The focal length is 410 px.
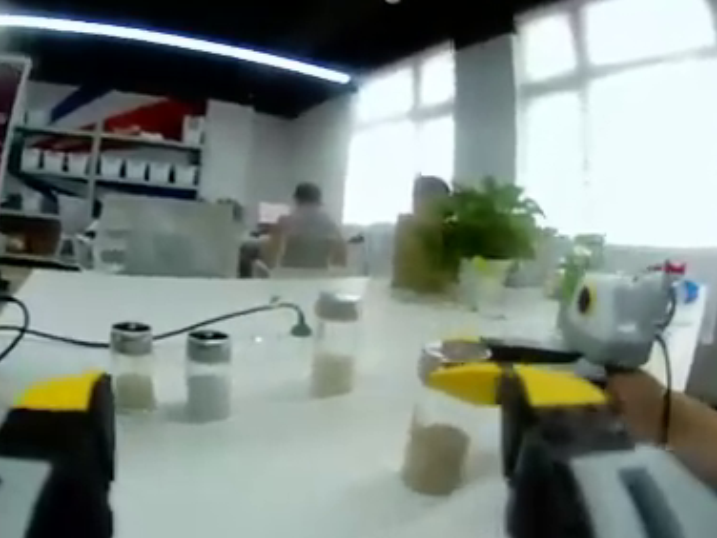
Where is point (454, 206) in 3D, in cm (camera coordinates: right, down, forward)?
(29.6, -18.1, 118.0)

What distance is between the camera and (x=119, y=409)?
344mm

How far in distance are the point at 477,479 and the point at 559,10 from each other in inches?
125.41

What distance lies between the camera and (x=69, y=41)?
3259 millimetres

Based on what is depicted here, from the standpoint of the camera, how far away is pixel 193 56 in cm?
420.2

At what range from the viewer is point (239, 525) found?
231 millimetres

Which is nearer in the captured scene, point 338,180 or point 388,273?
point 388,273

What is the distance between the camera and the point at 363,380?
541mm

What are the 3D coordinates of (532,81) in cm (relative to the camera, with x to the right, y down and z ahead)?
(138.7, -136.3, 259.9)

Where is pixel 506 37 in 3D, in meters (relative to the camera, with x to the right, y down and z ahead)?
(1.277, -1.815, 2.694)

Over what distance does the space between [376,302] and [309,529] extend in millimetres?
875

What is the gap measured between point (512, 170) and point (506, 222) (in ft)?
6.438

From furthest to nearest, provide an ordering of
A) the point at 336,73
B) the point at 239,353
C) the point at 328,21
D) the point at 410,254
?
the point at 336,73, the point at 328,21, the point at 410,254, the point at 239,353

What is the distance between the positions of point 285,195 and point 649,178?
473.2cm

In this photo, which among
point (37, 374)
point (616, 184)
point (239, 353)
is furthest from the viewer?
point (616, 184)

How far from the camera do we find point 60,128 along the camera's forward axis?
377.8 centimetres

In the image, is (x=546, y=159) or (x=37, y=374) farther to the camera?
(x=546, y=159)

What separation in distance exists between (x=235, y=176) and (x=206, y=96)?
48.97 inches

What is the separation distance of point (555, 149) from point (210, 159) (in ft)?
14.113

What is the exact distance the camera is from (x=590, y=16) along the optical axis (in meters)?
2.060

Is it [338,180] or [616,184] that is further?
[338,180]

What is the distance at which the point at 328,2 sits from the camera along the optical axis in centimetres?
289.6

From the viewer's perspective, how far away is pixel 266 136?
544.0 centimetres
